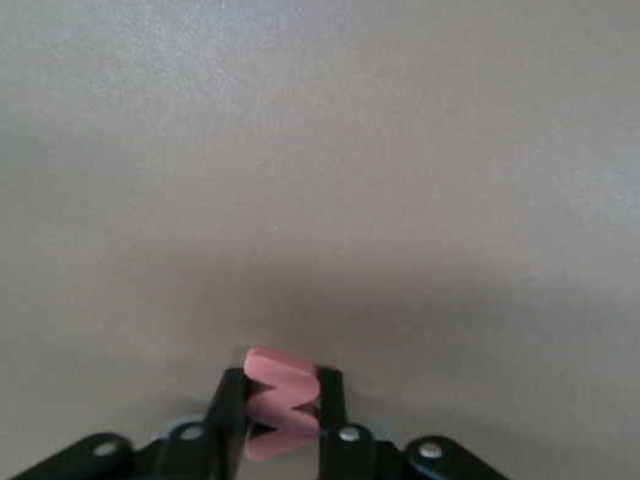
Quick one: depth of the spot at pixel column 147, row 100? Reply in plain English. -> It's about 0.149 m away.
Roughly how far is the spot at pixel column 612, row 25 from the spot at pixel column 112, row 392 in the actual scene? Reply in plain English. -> My estimate is 0.203 m.
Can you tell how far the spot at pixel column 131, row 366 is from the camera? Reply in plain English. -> 0.158 m.
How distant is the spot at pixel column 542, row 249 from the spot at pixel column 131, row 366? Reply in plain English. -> Around 0.142 m.
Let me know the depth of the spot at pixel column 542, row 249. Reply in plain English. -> 0.158 m.
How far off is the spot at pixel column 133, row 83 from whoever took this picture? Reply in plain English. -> Around 0.148 m.
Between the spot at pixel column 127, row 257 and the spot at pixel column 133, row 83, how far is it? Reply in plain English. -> Approximately 0.056 m.
